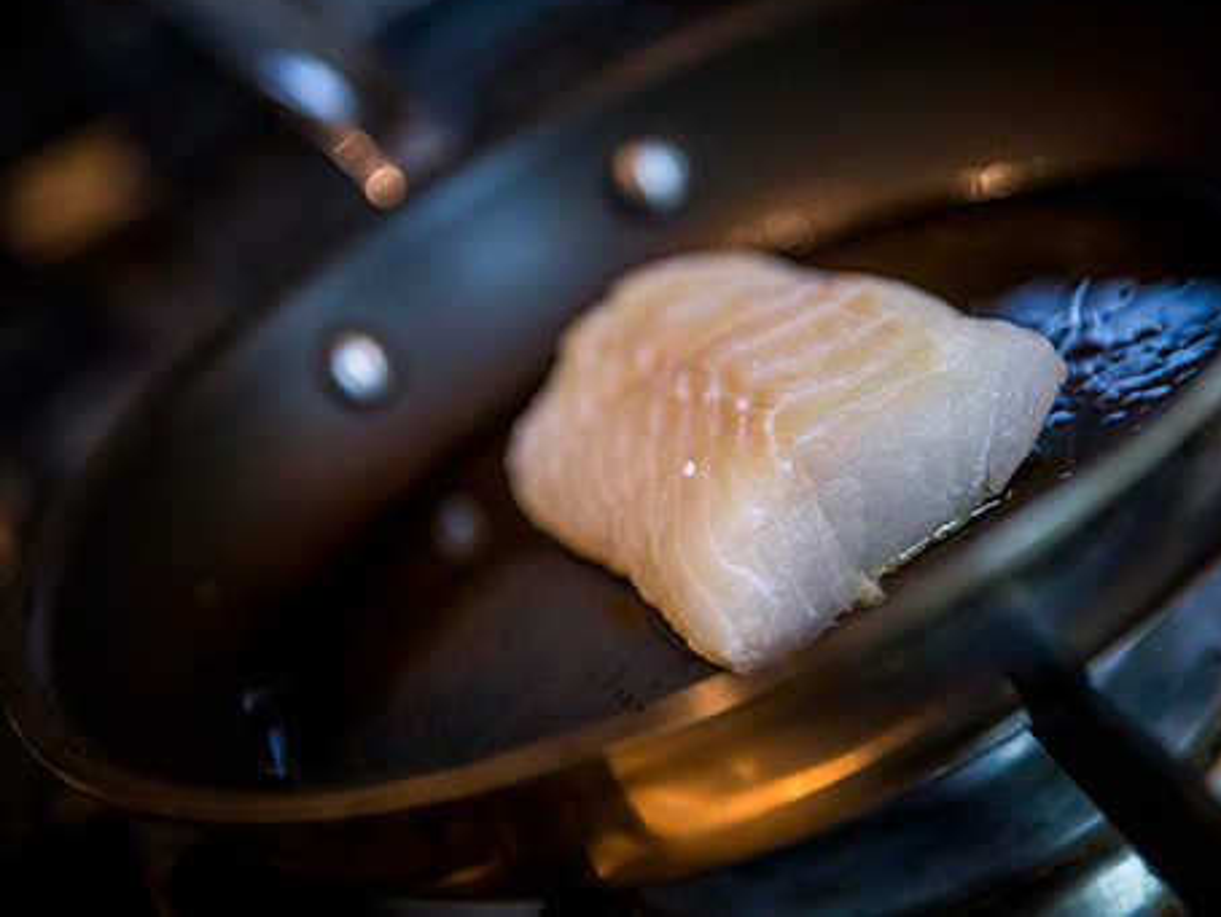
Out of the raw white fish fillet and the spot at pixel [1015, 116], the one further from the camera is the spot at pixel [1015, 116].
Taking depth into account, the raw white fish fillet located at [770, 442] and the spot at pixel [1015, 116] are 11.2 centimeters apart.
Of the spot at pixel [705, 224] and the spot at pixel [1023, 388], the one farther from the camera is the spot at pixel [705, 224].
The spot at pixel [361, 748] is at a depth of 38.9 centimeters.
